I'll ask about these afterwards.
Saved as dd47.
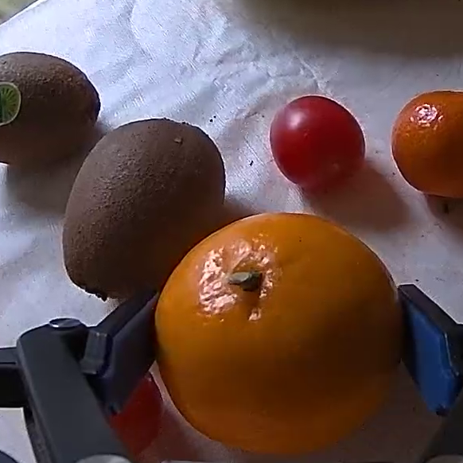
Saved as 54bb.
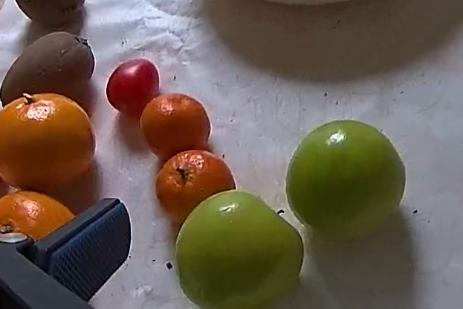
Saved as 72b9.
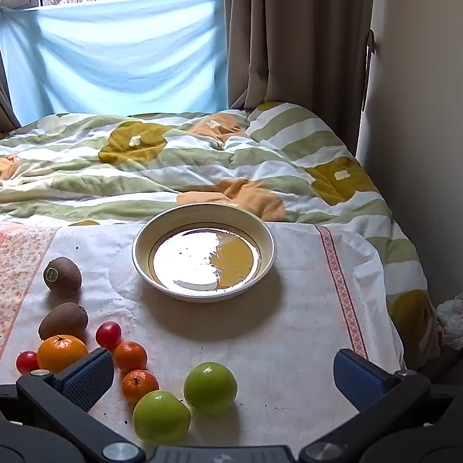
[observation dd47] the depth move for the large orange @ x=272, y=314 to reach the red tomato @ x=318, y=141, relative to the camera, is farther
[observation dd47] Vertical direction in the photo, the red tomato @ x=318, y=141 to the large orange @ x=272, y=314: down.
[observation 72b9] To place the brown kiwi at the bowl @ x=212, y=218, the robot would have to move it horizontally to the right in the image.
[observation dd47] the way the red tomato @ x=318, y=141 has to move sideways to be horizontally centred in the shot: left.
